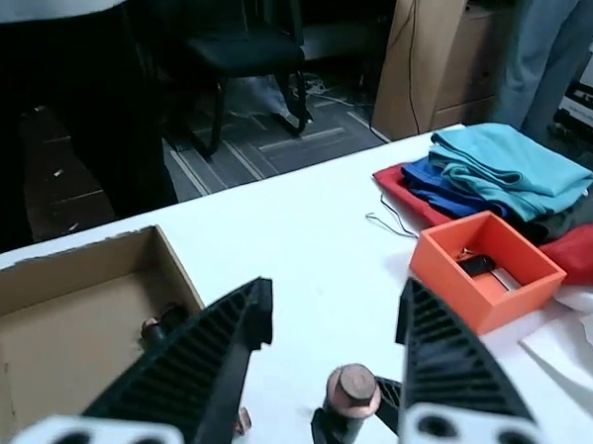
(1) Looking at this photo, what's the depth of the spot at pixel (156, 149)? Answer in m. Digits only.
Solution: 0.958
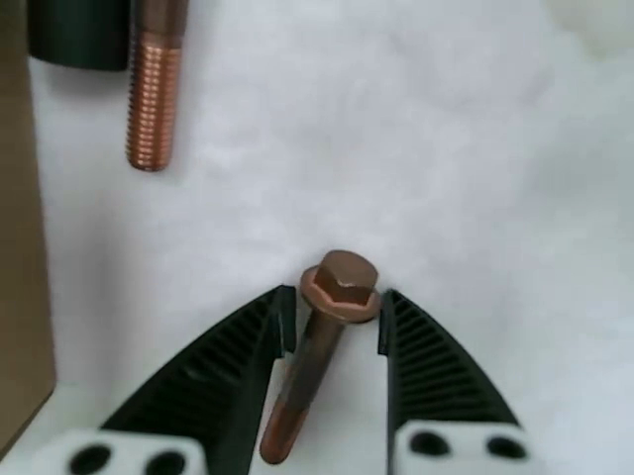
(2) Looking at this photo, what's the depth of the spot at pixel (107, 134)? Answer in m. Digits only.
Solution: 0.114
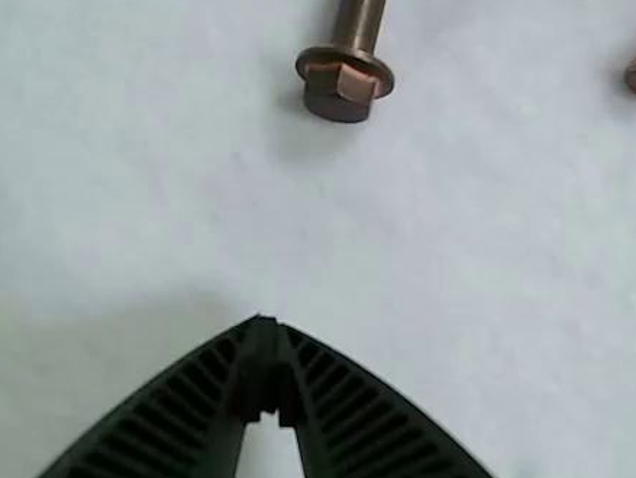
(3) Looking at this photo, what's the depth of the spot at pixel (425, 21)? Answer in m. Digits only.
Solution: 0.146
